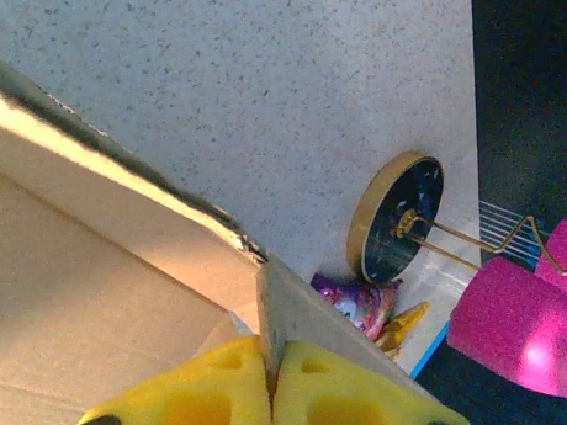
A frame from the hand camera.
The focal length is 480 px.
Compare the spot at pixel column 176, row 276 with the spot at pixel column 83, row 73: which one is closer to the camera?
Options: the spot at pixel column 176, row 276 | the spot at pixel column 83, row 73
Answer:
the spot at pixel column 83, row 73
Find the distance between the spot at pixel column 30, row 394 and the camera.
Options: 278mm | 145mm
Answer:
278mm
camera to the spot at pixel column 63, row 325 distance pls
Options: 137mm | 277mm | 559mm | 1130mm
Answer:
277mm
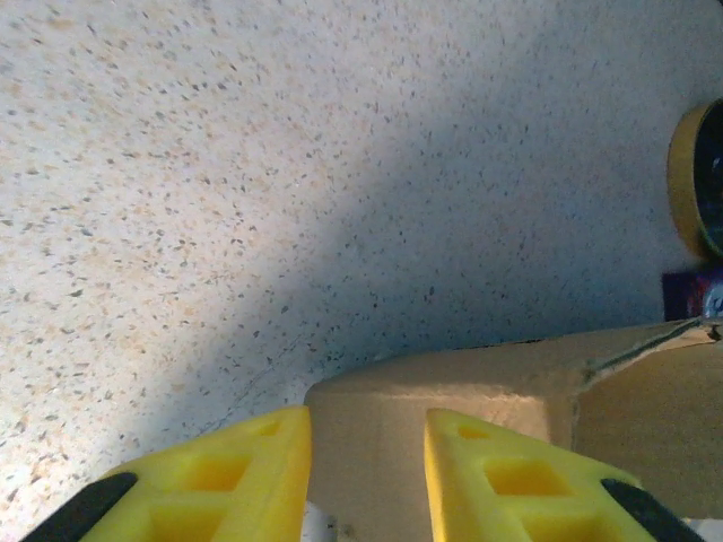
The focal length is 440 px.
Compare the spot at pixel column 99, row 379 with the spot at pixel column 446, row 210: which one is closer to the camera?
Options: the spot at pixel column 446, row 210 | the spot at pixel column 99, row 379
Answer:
the spot at pixel column 99, row 379
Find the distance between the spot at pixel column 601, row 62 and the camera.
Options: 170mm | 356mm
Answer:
356mm
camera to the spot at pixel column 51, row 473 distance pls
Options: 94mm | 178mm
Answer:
178mm
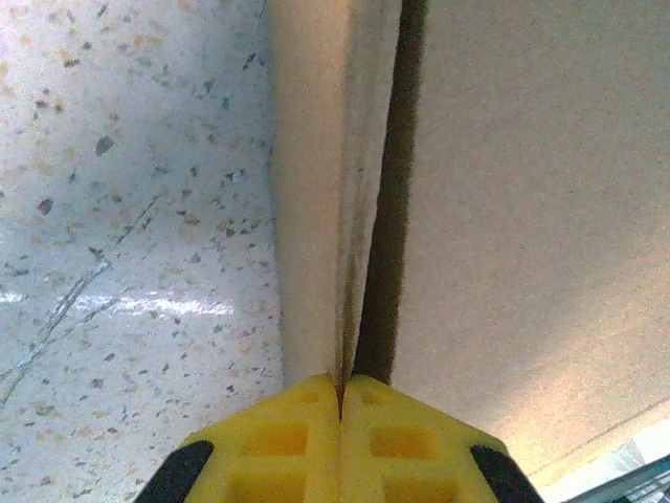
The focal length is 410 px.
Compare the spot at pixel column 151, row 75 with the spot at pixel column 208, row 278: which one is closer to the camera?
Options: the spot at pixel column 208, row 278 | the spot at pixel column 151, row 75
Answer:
the spot at pixel column 151, row 75
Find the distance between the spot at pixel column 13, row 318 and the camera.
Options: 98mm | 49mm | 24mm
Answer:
98mm
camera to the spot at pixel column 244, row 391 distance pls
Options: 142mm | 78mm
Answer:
142mm
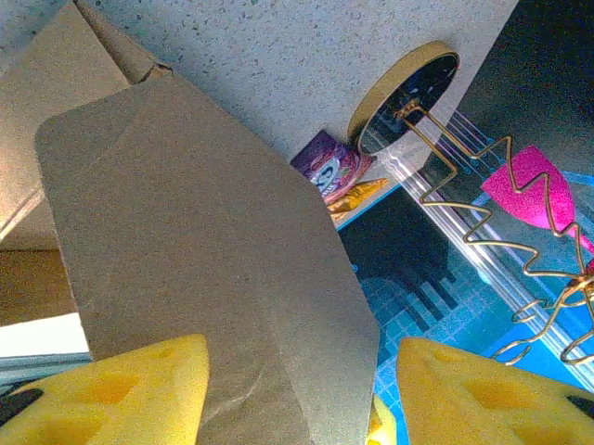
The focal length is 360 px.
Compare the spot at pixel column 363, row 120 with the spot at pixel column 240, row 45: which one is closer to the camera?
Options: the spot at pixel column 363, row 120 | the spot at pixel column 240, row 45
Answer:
the spot at pixel column 240, row 45
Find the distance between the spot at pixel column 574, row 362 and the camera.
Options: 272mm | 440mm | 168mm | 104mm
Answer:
272mm
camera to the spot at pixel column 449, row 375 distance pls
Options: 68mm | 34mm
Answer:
68mm
